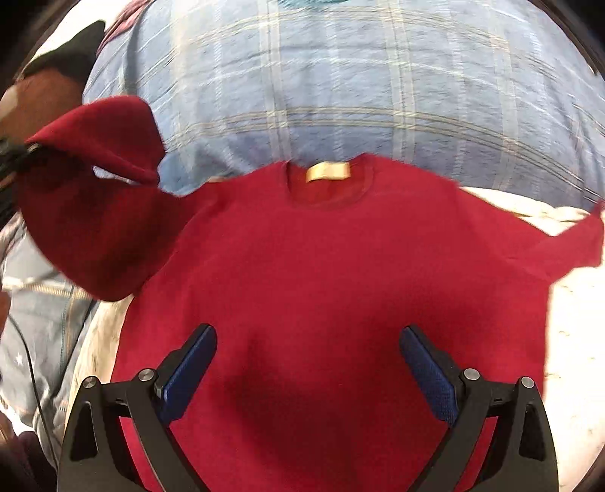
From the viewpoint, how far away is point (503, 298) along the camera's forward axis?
0.12 m

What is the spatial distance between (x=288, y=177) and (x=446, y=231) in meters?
0.19

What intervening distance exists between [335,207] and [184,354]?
0.619 feet

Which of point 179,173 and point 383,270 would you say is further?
point 179,173

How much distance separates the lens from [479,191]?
23.5 centimetres

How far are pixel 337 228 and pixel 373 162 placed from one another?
4.26 inches

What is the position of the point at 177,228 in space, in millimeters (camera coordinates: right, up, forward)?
(-146, 34, 231)

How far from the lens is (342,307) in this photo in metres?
0.15

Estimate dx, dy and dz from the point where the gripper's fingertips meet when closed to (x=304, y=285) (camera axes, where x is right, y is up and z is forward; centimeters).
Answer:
(-0.3, 1.7, 3.7)

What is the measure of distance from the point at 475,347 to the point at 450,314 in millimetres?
29

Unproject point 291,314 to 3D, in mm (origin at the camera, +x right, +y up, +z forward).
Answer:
(-11, -38, 152)

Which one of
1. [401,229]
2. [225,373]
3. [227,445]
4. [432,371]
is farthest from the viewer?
[401,229]

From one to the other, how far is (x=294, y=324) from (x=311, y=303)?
0.062 feet

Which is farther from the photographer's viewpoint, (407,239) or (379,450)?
(407,239)

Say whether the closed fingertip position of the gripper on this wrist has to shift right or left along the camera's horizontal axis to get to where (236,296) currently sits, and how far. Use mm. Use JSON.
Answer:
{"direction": "left", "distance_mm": 54}

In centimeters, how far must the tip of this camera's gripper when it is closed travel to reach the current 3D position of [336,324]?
2.3

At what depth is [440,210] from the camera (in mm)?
198

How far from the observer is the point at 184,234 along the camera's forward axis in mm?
223

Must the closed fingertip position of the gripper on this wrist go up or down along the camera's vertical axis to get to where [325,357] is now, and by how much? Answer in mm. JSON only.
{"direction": "down", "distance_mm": 22}

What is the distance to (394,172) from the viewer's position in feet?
0.78

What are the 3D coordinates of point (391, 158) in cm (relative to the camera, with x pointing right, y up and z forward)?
(10.2, 11.9, 24.7)

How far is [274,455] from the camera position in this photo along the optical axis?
9.4 centimetres

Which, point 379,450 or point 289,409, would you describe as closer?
point 379,450

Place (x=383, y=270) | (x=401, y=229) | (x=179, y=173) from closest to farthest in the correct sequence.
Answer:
1. (x=383, y=270)
2. (x=401, y=229)
3. (x=179, y=173)

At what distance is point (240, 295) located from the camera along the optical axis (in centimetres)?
16.9

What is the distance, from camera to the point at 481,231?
172mm

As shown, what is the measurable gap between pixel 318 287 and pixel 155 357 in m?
0.14
